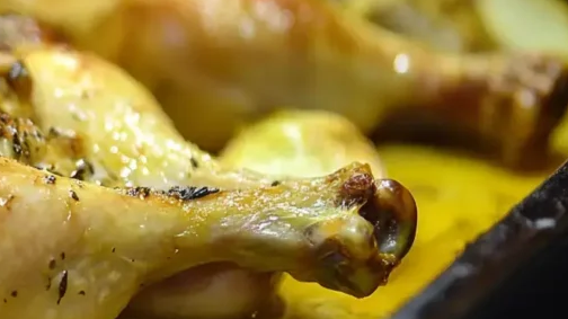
### Tell me the distance from the camera to the potato wedge at pixel (300, 145).
0.529 meters.

